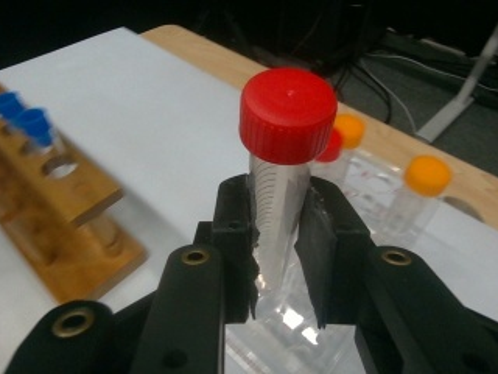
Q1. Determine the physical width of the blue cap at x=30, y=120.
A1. My estimate is 1.5 centimeters.

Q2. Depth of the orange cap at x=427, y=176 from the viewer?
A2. Somewhere near 17.0 centimeters.

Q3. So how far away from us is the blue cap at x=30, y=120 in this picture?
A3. The blue cap at x=30, y=120 sits about 19.4 centimeters away.

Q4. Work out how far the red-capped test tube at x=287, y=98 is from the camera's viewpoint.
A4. 6.0 centimeters or so.

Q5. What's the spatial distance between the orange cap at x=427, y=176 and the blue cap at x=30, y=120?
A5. About 21.9 centimeters, straight-line.

